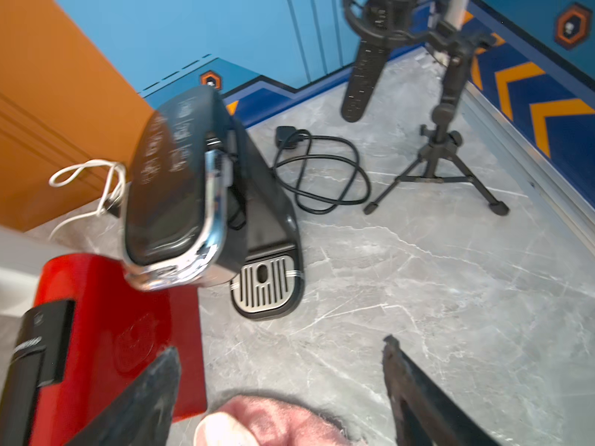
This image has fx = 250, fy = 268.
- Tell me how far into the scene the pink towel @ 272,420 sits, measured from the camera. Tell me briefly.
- Its depth is about 0.309 metres.
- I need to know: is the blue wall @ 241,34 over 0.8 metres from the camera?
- no
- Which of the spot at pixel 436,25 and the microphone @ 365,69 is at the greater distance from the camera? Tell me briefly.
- I think the microphone @ 365,69.
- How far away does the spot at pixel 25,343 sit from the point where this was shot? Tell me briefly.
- I'd estimate 0.228 metres.
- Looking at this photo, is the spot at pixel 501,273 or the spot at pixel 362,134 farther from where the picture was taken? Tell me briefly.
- The spot at pixel 362,134 is farther.
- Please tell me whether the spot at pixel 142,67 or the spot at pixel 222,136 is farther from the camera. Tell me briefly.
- The spot at pixel 142,67, I'd say.
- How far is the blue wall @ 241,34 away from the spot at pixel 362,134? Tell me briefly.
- Approximately 0.279 metres.
